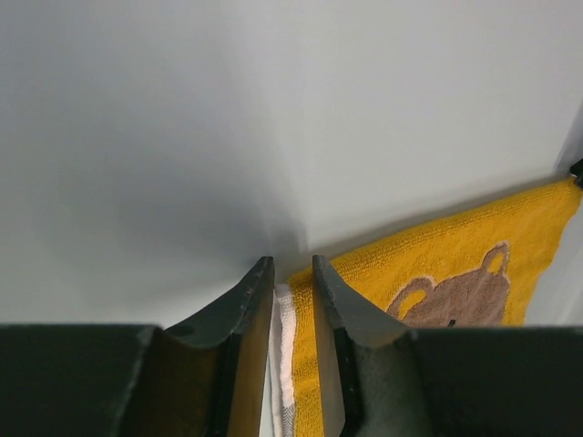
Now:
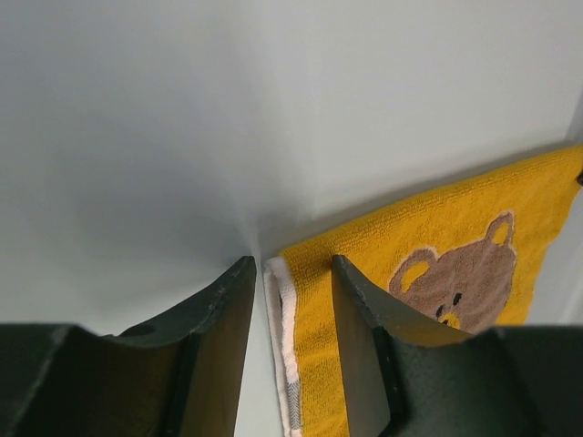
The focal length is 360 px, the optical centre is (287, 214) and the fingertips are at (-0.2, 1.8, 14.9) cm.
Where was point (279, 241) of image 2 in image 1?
[286, 267]
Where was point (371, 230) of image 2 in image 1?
[373, 261]
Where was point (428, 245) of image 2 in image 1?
[426, 274]
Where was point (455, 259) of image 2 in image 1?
[451, 287]
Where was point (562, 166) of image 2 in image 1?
[555, 199]
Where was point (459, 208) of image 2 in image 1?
[457, 239]
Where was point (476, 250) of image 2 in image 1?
[472, 279]
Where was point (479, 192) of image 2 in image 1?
[477, 224]
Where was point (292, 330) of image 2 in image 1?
[291, 356]
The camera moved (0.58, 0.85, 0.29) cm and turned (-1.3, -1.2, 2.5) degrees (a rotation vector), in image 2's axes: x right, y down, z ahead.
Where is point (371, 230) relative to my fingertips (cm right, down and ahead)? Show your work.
In image 1: (373, 261)
Lens distortion: small
With the camera's turn undone = (373, 261) rotated by (1.3, 1.2, -2.5) degrees = (383, 249)
Shift in y = 249 - 230 = 19 px
Pixels from centre = 249 - 214 = 35 px
Depth = (focal length · move down - pixels from centre · move ahead) / shift = (360 · 0.85 - 35 · 0.29) / 19 = (306 - 10.15) / 19 = 295.85 / 19 = 15.6 cm
Right of the camera = (x - centre x) · depth / focal length = (371 - 287) · 15.6 / 360 = 3.6 cm
Down from the camera = (y - centre y) · depth / focal length = (230 - 214) · 15.6 / 360 = 0.7 cm
From the fingertips = (right, down, depth) - fingertips = (3.6, 0.7, 15.6) - (-0.2, 1.8, 14.9) = (3.8, -1.1, 0.7) cm
Is that point where the fingertips would close? maybe
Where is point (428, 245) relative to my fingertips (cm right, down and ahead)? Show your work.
In image 1: (426, 274)
Lens distortion: small
With the camera's turn undone = (426, 274) rotated by (1.3, 1.2, -2.5) degrees = (437, 260)
Shift in y = 260 - 245 = 15 px
Pixels from centre = 260 - 214 = 46 px
Depth = (focal length · move down - pixels from centre · move ahead) / shift = (360 · 0.85 - 46 · 0.29) / 15 = (306 - 13.34) / 15 = 292.66 / 15 = 19.5 cm
Right of the camera = (x - centre x) · depth / focal length = (428 - 287) · 19.5 / 360 = 7.6 cm
Down from the camera = (y - centre y) · depth / focal length = (245 - 214) · 19.5 / 360 = 1.7 cm
From the fingertips = (right, down, depth) - fingertips = (7.6, 1.7, 19.5) - (-0.2, 1.8, 14.9) = (7.8, -0.1, 4.6) cm
Is that point where the fingertips would close? no
